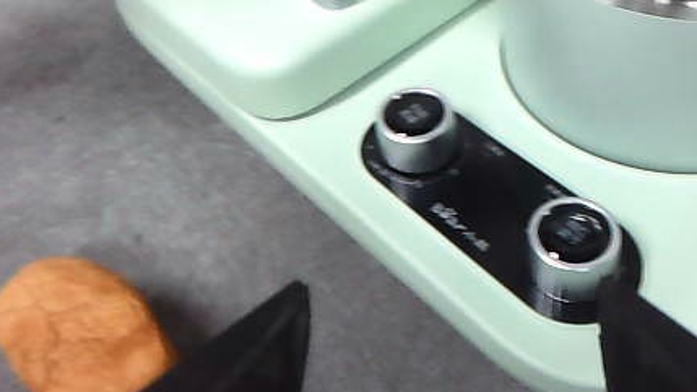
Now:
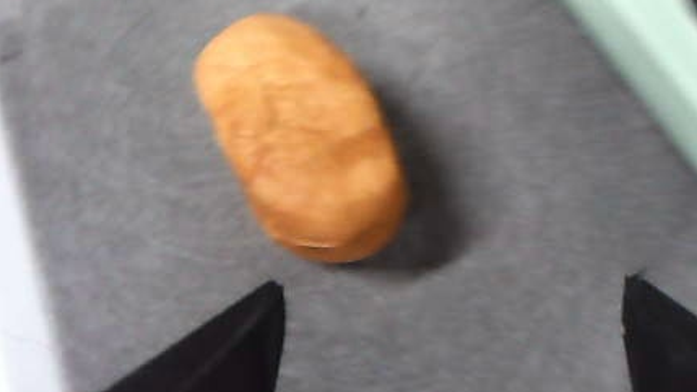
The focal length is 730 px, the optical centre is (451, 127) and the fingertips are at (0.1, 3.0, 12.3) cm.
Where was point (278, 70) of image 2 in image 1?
[57, 300]
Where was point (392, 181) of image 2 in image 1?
[163, 361]
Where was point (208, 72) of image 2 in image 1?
out of view
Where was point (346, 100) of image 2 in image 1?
[117, 307]
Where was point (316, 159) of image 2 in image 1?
[96, 360]
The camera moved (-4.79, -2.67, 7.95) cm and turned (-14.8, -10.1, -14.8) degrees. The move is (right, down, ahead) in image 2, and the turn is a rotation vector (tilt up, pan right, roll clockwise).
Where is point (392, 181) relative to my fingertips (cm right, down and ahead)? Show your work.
Match in image 1: (163, 361)
Lens distortion: small
Corrected for the turn = (163, 361) rotated by (14.8, 10.1, 14.8) degrees = (288, 102)
Parallax in x = 288 - 392 = -104 px
Pixels from centre = 288 - 451 = -163 px
Depth = (focal length * move right - pixels from centre * move ahead) / parallax = (730 * (-4.79) - (-163) * 7.95) / (-104) = (-3496.7 - (-1295.85)) / (-104) = -2200.85 / (-104) = 21.2 cm
Right of the camera = (x - centre x) * depth / focal length = (392 - 451) * 21.2 / 730 = -1.7 cm
Down from the camera = (y - centre y) * depth / focal length = (181 - 127) * 21.2 / 730 = 1.6 cm
Offset = (right, down, depth) - fingertips = (-1.7, 1.6, 21.2) - (0.1, 3.0, 12.3) = (-1.8, -1.4, 8.9) cm
Between the fingers? no
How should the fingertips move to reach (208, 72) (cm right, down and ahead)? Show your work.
Match in image 1: out of view, so can't triangulate
Depth by eye: about 23.9 cm
Right of the camera = (x - centre x) * depth / focal length = (208 - 451) * 23.9 / 730 = -8.0 cm
Down from the camera = (y - centre y) * depth / focal length = (72 - 127) * 23.9 / 730 = -1.8 cm
Offset = (right, down, depth) - fingertips = (-8.0, -1.8, 23.9) - (0.1, 3.0, 12.3) = (-8.1, -4.8, 11.6) cm
Between the fingers? no
